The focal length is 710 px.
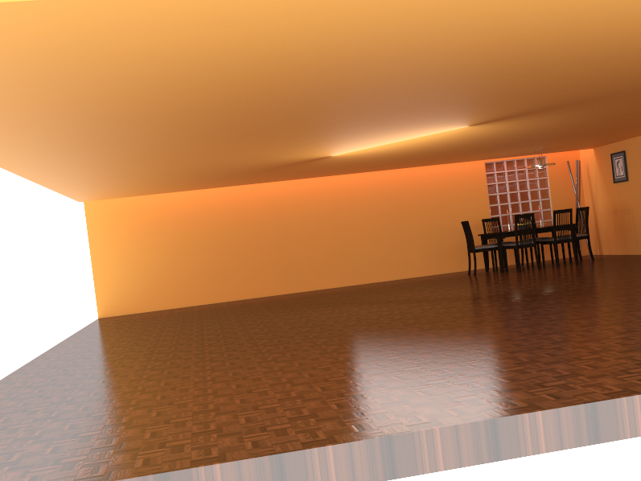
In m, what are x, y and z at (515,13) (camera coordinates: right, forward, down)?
(0.92, 3.38, -1.06)

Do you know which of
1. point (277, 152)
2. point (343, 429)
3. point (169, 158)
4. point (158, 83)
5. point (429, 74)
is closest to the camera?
point (343, 429)

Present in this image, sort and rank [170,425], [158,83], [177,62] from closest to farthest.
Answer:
[170,425] < [177,62] < [158,83]

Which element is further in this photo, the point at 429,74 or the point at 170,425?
the point at 429,74

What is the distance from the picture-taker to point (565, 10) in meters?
3.43

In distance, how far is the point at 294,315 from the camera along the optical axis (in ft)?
24.9

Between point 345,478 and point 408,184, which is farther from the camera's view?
point 408,184

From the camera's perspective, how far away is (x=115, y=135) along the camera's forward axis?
5279mm

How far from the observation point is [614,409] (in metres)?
2.84

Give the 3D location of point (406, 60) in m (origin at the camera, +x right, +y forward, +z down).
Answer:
(0.48, 4.05, -1.01)

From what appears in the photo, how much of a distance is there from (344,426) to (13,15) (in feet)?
6.62

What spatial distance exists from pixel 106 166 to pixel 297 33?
13.3 ft

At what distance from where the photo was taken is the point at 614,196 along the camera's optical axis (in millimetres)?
11106

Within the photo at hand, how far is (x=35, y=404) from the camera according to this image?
13.7 ft

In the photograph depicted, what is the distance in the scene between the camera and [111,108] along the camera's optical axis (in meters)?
4.35

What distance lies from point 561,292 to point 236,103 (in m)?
3.87

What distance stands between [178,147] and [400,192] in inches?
227

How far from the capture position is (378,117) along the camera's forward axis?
5.92m

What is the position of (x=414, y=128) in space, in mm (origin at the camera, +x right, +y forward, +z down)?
(889, 6787, -1059)

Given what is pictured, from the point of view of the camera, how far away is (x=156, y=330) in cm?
779

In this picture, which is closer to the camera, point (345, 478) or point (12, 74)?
point (345, 478)

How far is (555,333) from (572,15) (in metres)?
1.99

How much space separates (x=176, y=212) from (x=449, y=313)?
5.75 meters
